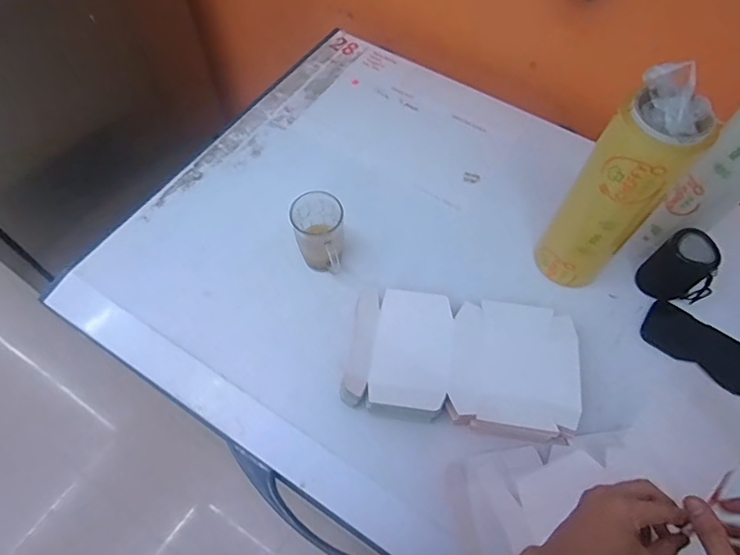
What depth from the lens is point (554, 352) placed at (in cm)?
68.2

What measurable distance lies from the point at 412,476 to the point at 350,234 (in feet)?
1.271

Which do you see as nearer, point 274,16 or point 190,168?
point 190,168

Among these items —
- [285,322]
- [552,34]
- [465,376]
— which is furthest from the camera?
[552,34]

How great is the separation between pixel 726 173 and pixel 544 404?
0.416 metres

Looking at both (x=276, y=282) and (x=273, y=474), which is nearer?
(x=273, y=474)

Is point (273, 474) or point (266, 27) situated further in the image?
point (266, 27)

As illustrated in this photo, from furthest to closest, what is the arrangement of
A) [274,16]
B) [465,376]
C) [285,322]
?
[274,16] > [285,322] > [465,376]

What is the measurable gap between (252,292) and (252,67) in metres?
0.800

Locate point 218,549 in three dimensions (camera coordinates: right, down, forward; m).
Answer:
(-0.458, 0.826, 1.462)

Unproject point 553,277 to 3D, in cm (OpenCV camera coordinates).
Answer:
(29.6, 0.1, 76.7)

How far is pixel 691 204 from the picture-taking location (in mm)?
726

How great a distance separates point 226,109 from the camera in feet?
5.376

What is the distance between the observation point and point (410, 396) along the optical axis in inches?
25.45

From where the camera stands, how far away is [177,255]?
2.618 feet

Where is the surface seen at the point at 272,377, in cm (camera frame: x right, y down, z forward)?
(-14.3, 14.6, 70.1)

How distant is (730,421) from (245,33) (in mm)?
1306

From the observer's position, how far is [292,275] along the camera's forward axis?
79.4 centimetres

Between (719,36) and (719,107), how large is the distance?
13.0 cm

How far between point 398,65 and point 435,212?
0.391 meters

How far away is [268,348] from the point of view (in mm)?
729

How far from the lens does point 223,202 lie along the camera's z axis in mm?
853

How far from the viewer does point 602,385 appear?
2.260 ft
